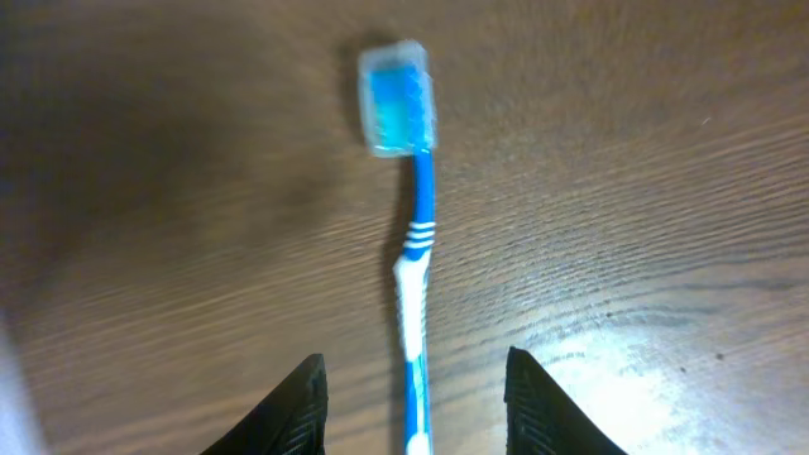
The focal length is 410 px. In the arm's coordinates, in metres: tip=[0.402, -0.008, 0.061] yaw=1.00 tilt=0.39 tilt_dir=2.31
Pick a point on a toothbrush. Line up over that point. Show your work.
Toothbrush: pixel (397, 109)
Spot straight below the gripper: (383, 305)
Offset right in the picture ≈ 0.004 m
Offset up in the picture ≈ 0.074 m
Picture right, in the arm's axes = (cos(yaw), sin(yaw)) = (cos(1.00), sin(1.00)) = (0.540, 0.841)
Picture up, in the arm's axes = (-sin(yaw), cos(yaw)) = (-0.841, 0.540)
Move = offset right · picture right + offset up · picture up = 0.004 · (0.540, 0.841) + 0.074 · (-0.841, 0.540) = (-0.060, 0.043) m
Target = tip + move = (0.402, -0.008) + (-0.060, 0.043) = (0.342, 0.035) m
Distance to move = √((-0.060)² + 0.043²) = 0.074 m
Lined up to begin with (within 0.02 m)? 0.074 ≥ 0.02, so no
